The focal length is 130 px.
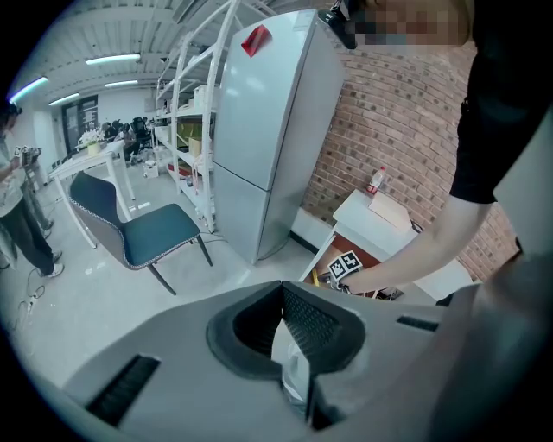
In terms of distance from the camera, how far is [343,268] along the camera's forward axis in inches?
14.95

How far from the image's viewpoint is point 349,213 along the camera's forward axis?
0.534 meters

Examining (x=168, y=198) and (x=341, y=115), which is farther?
(x=168, y=198)

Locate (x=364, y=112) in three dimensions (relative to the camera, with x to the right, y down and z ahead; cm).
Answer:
(58.1, -72.5, 65.2)

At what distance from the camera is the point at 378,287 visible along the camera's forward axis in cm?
30.2

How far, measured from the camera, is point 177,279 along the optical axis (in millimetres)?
767

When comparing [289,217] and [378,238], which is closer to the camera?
[378,238]

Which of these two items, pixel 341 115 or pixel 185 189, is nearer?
pixel 341 115

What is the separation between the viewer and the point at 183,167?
4.928 feet

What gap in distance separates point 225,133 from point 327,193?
0.866 meters

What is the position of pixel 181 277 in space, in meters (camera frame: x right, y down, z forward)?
(-0.727, 0.441, 0.786)

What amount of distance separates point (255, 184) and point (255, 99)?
40.2cm

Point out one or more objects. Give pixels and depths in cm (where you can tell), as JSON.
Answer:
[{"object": "chair", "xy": [139, 229]}, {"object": "tall fridge", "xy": [269, 130], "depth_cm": 48.6}]

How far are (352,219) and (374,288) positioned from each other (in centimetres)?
28.4

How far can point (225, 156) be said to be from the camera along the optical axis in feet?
2.348

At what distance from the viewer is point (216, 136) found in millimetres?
701

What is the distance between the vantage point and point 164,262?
0.817 metres

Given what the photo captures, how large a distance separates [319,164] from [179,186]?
1.717m
